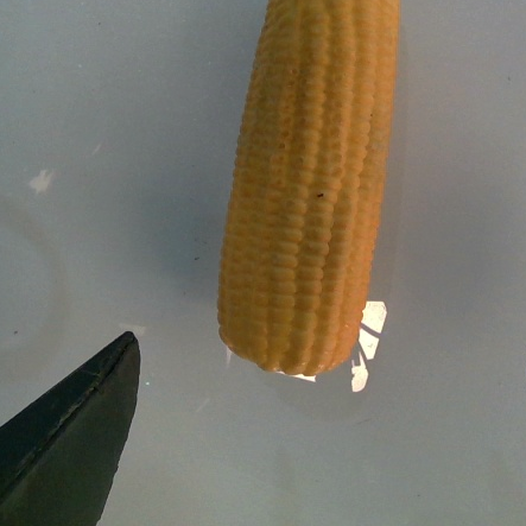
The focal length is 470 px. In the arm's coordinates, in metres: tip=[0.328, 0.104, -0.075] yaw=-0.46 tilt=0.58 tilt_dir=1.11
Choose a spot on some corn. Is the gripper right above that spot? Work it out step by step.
Corn: pixel (312, 158)
Going straight down, the gripper lands at: (319, 328)
Error right in the image: about -0.004 m
Error up in the image: about 0.051 m
Image right, in the arm's axes = (cos(yaw), sin(yaw)) = (cos(-0.46), sin(-0.46)) = (0.896, -0.444)
Image up, in the arm's axes = (-sin(yaw), cos(yaw)) = (0.444, 0.896)
Move = error right * image right + error up * image up = -0.004 * (0.896, -0.444) + 0.051 * (0.444, 0.896) = (0.019, 0.047) m
Target = tip + move = (0.328, 0.104) + (0.019, 0.047) = (0.347, 0.151) m
Distance to move = sqrt(0.019^2 + 0.047^2) = 0.051 m
Lined up (within 0.02 m)? 0.051 >= 0.02, so no
